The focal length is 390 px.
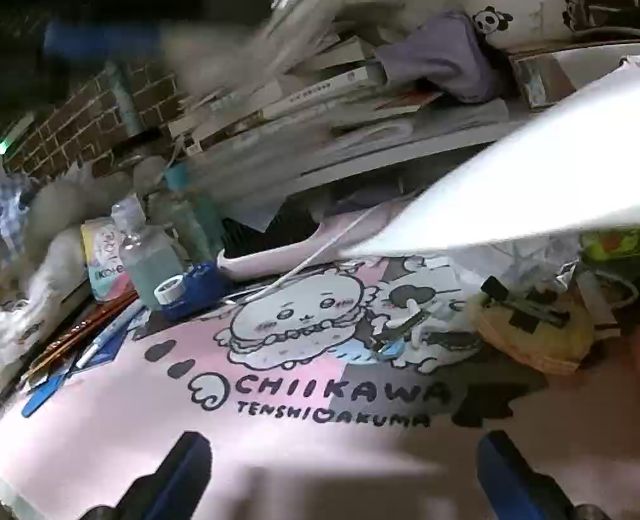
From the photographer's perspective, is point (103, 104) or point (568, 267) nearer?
point (568, 267)

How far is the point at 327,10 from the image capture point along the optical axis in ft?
1.05

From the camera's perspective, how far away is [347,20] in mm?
372

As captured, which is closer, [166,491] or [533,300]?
[166,491]

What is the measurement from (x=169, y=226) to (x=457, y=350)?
290 mm

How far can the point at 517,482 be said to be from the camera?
77 millimetres

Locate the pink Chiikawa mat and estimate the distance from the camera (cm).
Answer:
(319, 444), 16.3 cm

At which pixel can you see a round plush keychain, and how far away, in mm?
[529, 323], 162 mm

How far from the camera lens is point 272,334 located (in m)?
0.26

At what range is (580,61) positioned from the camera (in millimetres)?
218

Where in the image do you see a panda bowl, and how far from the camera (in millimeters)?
(517,17), 249 millimeters

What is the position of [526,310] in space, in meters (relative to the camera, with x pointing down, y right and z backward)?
(0.021, 0.099, -0.168)

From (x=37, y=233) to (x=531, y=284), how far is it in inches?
18.64

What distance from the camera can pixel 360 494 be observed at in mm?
134

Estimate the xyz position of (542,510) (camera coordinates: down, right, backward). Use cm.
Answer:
(5.4, 5.0, -6.3)

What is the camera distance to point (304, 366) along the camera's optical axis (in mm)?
217

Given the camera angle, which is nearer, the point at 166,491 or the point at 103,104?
the point at 166,491

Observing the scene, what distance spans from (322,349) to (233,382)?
58 millimetres

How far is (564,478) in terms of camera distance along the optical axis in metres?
0.11

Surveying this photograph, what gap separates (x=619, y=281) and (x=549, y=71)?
0.16 m
